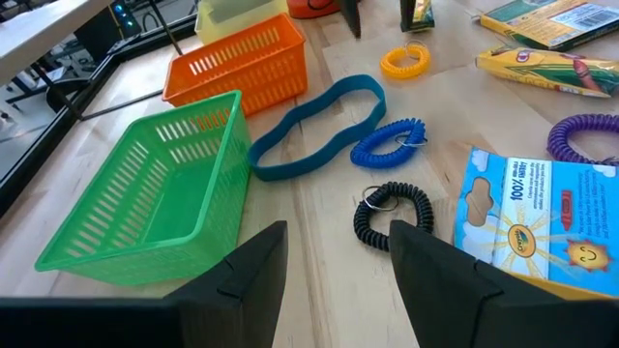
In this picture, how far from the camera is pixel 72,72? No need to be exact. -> 354 cm
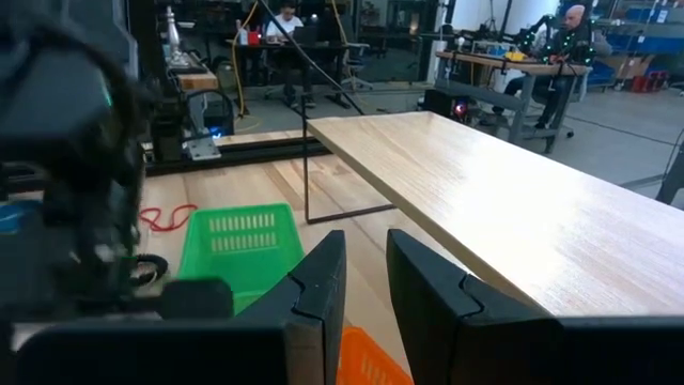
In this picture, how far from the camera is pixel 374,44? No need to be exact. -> 408 cm
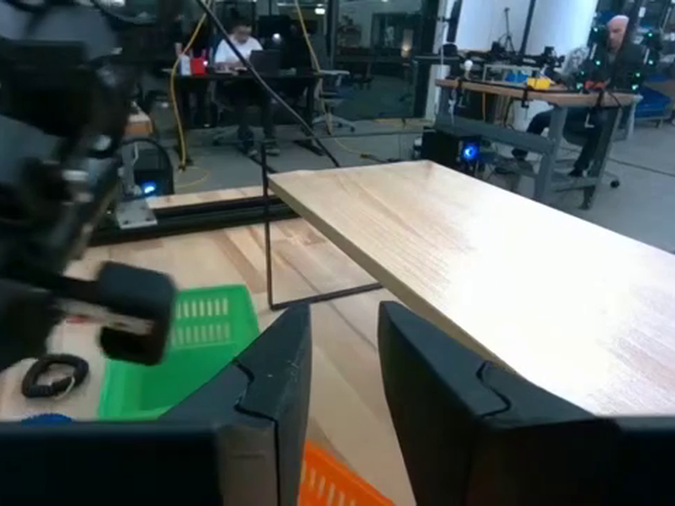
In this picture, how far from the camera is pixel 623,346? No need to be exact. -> 22 cm
